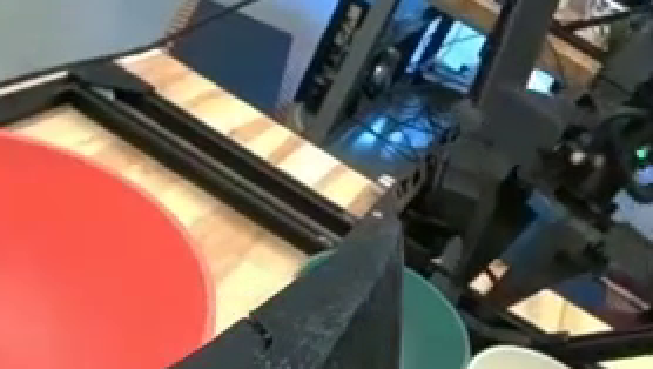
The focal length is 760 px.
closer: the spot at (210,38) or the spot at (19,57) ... The spot at (19,57).
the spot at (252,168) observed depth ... 0.8 m.
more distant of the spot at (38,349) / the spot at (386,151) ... The spot at (386,151).
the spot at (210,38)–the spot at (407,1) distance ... 1.1 m.
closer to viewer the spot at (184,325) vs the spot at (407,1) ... The spot at (184,325).
